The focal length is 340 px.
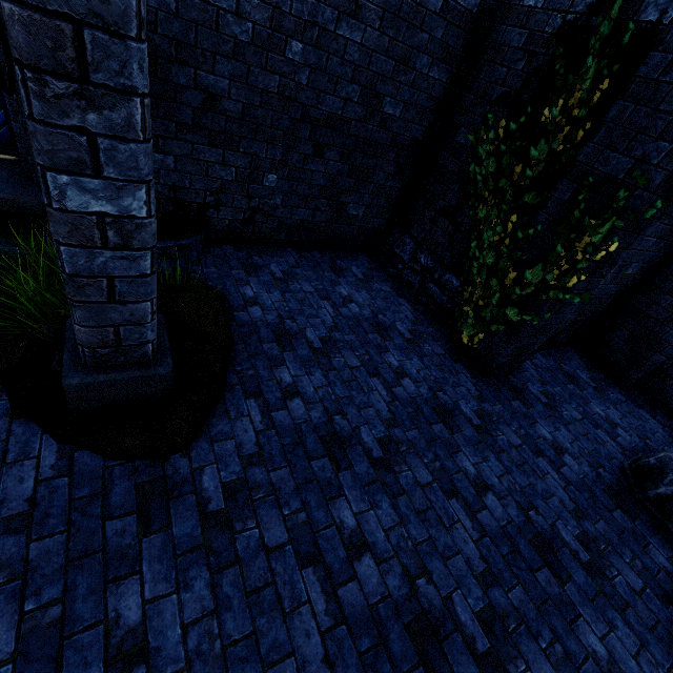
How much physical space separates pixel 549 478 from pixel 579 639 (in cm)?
144

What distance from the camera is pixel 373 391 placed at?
12.7 feet

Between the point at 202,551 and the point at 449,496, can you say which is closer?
the point at 202,551

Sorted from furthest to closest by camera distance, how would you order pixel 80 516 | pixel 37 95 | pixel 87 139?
pixel 80 516, pixel 87 139, pixel 37 95

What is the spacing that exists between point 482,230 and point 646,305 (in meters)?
3.36

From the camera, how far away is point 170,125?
12.9 ft

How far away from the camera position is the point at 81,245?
1.85 m

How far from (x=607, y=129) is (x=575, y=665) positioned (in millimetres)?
4609

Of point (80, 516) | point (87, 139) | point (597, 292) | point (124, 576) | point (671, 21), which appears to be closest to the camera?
point (87, 139)

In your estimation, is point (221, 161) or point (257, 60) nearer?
point (257, 60)

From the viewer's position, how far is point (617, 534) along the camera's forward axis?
3.44m

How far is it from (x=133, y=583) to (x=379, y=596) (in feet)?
5.28

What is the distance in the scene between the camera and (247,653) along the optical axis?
6.44 ft

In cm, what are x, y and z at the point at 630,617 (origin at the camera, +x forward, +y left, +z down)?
(284, -248, 237)

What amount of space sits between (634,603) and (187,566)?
3.75 meters

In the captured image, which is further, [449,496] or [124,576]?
[449,496]

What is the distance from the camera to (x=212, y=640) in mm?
1957

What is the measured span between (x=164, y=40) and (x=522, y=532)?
5.96 metres

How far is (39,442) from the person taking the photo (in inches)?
95.8

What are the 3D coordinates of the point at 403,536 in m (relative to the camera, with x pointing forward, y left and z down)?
(2.75, -0.54, 1.63)

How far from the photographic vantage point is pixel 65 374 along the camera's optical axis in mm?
2340

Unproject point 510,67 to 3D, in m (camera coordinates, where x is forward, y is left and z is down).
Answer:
(4.36, -2.26, -3.48)

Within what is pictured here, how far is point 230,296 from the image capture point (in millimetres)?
4336
